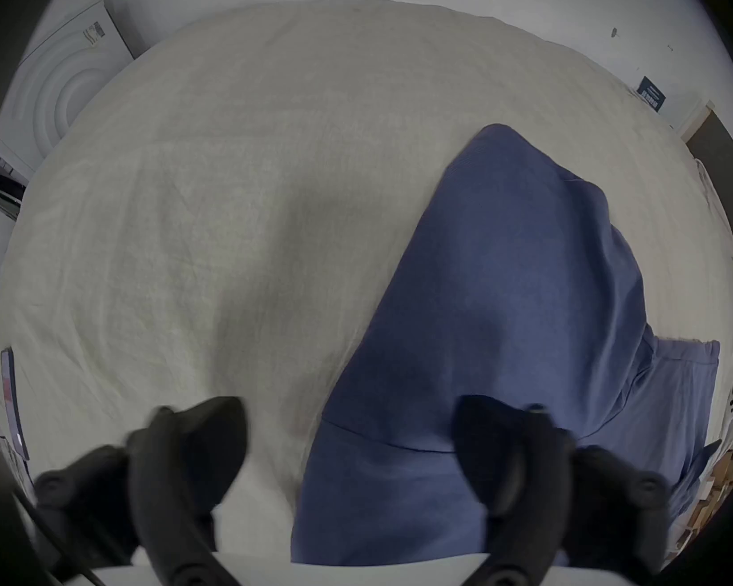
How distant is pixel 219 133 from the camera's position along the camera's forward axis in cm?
14.1

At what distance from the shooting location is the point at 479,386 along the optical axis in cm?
10.3

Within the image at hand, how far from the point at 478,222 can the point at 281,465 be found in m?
0.15

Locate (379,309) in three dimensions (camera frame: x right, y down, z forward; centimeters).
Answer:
(0.6, 0.8, 11.7)

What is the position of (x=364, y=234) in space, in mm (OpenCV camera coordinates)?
(-1, -29, 123)

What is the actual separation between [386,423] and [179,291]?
0.12 metres

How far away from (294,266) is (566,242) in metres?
0.16

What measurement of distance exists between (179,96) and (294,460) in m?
0.34

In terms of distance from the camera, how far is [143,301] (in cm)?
11.0

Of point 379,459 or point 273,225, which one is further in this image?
point 273,225

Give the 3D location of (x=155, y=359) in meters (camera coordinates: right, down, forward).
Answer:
(-0.114, 0.038, 0.103)

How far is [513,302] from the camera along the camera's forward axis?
111 millimetres

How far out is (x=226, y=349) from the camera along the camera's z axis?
4.22 inches

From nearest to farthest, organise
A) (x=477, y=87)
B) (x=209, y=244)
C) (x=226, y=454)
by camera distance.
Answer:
(x=226, y=454), (x=209, y=244), (x=477, y=87)

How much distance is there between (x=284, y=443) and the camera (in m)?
0.10

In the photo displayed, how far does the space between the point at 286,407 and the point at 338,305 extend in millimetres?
53

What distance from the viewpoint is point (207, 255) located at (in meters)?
0.12

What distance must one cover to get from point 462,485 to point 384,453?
0.05 m

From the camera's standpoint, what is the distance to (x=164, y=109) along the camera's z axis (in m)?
0.15

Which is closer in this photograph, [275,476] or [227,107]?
[275,476]

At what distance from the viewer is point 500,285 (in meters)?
0.11

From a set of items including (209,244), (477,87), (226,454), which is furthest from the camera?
(477,87)

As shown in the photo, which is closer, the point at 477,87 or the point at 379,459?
the point at 379,459
